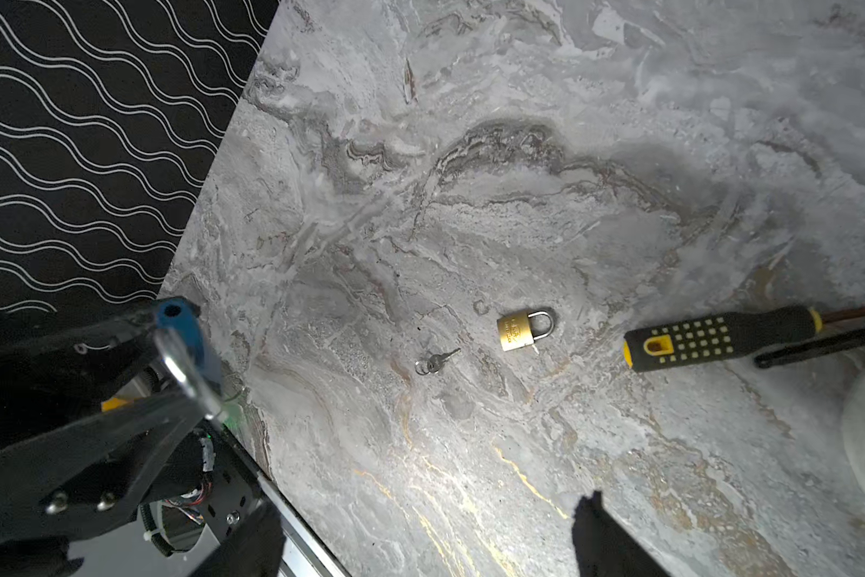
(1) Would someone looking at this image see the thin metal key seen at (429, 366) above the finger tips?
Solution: yes
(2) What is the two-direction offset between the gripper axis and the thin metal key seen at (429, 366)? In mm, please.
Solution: right: 5mm, down: 89mm
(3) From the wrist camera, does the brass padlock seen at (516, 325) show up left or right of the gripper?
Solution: right
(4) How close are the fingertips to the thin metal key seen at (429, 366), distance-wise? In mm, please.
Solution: approx. 218mm
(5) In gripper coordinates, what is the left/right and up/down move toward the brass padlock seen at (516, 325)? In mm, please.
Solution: right: 70mm, down: 43mm
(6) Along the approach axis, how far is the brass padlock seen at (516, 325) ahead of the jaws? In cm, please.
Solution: approx. 18.1cm
